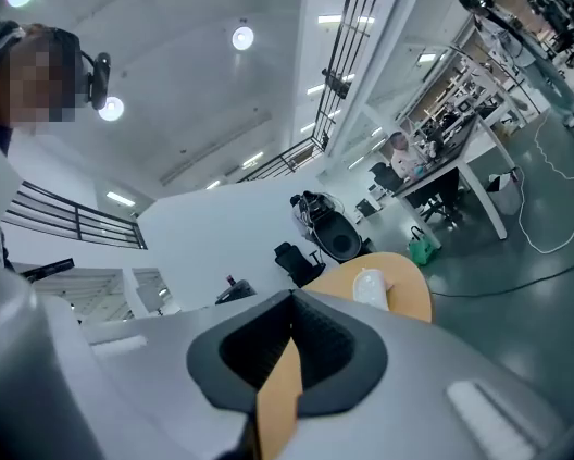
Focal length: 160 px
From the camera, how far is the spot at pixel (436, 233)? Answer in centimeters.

I'd estimate 145.4 cm.

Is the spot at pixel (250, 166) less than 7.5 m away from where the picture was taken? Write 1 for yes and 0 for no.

1

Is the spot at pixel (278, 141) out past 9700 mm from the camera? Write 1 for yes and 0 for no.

0

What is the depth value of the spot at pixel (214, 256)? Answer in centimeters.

276.4 cm from the camera.

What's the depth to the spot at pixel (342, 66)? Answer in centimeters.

223.1 cm.

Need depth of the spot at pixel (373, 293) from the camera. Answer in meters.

It's about 0.331 m away.

